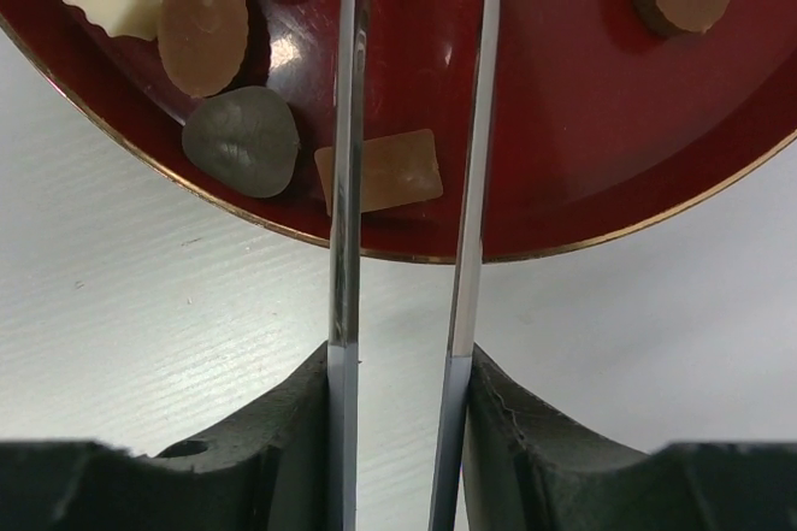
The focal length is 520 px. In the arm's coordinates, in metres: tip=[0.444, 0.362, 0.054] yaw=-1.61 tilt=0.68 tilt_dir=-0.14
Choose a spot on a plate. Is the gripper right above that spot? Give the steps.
Plate: pixel (642, 117)
Where the gripper would land: (391, 313)
Offset right in the image ≈ 0.083 m
Offset up in the image ≈ 0.067 m
Image right, in the arm's axes = (cos(yaw), sin(yaw)) = (cos(-1.61), sin(-1.61)) = (-0.039, -0.999)
Image up, in the arm's axes = (-sin(yaw), cos(yaw)) = (0.999, -0.039)
Move = offset right · image right + offset up · image up = 0.083 · (-0.039, -0.999) + 0.067 · (0.999, -0.039) = (0.064, -0.086) m
New position = tip + move = (0.444, 0.362) + (0.064, -0.086) = (0.508, 0.276) m
Distance to move = √(0.064² + (-0.086)²) = 0.107 m
Lined up (within 0.02 m)? 0.107 ≥ 0.02, so no
